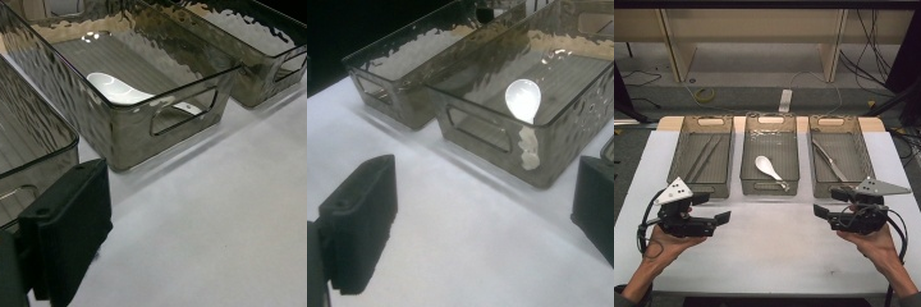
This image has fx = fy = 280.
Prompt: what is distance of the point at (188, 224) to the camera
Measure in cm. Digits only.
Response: 23

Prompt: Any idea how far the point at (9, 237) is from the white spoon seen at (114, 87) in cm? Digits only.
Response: 27

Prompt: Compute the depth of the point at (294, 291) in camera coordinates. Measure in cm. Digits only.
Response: 20

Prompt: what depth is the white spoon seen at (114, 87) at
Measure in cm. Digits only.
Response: 32

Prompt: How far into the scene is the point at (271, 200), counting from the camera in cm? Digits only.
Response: 26

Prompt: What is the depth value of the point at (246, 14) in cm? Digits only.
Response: 45

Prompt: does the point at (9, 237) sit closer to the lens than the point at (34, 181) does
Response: yep

